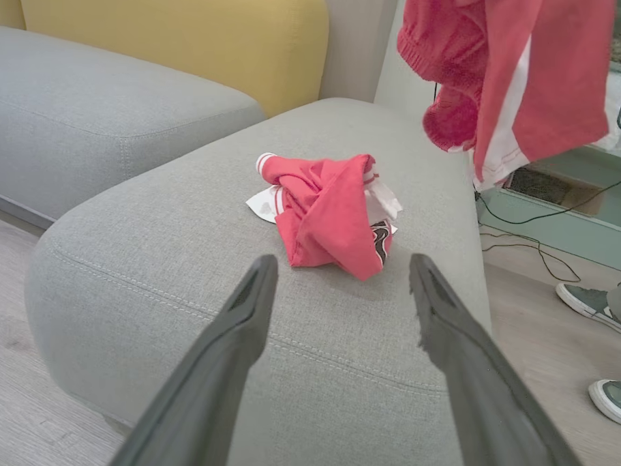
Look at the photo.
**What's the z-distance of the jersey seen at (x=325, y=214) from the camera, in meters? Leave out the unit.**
0.309

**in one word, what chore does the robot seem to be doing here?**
tidying

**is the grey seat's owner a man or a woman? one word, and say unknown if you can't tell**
unknown

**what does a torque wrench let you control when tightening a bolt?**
how tightly it's turned

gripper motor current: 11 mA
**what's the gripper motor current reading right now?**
the gripper motor current is 11 mA.

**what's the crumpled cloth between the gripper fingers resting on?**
the grey padded seat

